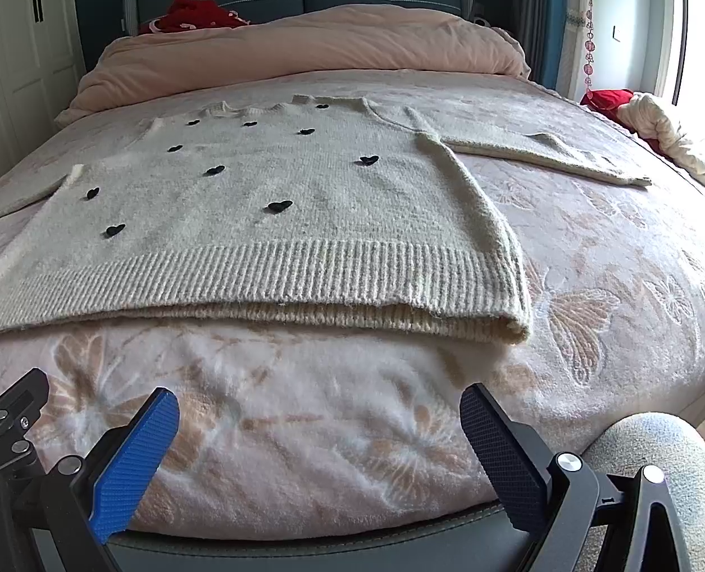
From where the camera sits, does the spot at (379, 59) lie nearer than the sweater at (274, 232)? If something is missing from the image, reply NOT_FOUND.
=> No
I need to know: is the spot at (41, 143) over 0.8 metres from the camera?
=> Yes
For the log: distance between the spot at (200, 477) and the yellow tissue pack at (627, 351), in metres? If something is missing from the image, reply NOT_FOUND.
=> NOT_FOUND
